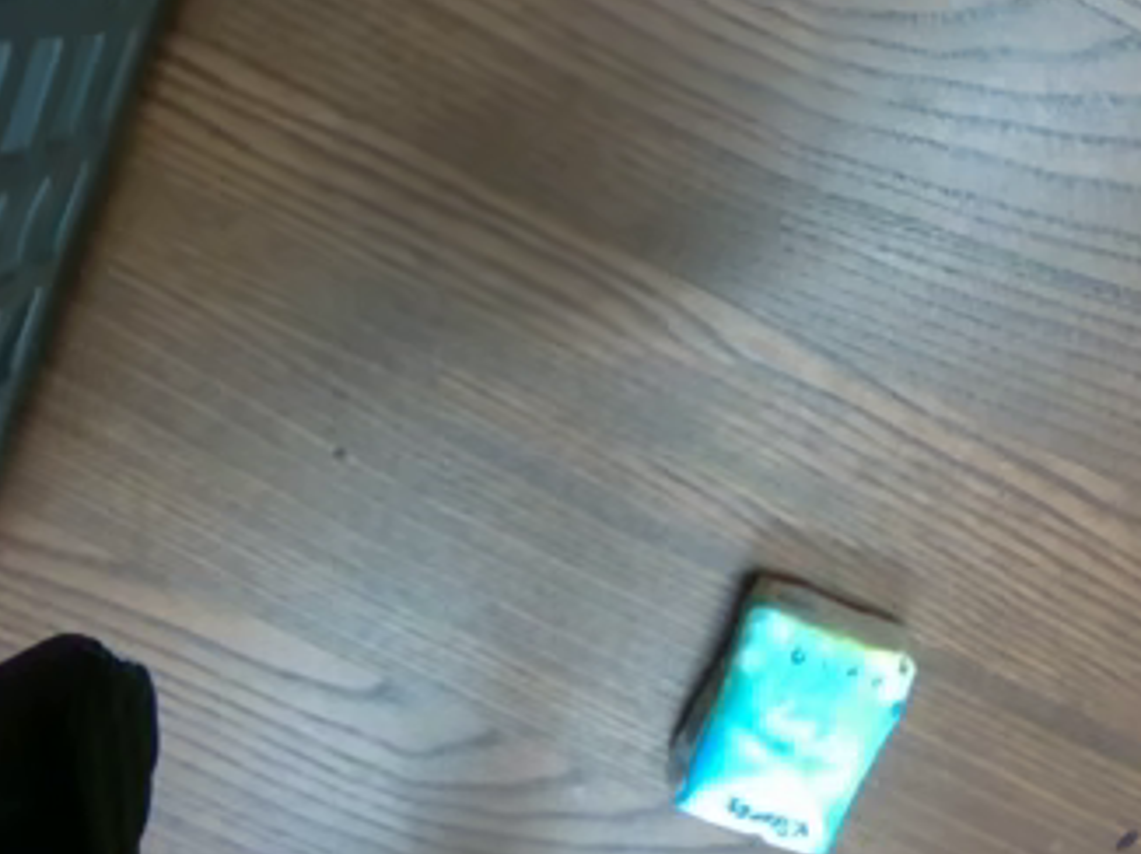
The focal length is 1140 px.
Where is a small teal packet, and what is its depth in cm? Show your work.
Position in the image: (803, 691)
Endpoints: (740, 826), (849, 607)
Apparent span = sqrt((849 - 740)**2 + (826 - 607)**2) = 245 px
Actual span ~ 7.4 cm
Depth = focal length * actual span / apparent span = 1140 * 7.4 / 245 = 34.4 cm
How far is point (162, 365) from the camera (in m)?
0.345
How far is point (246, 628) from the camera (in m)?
0.365
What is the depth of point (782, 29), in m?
0.322
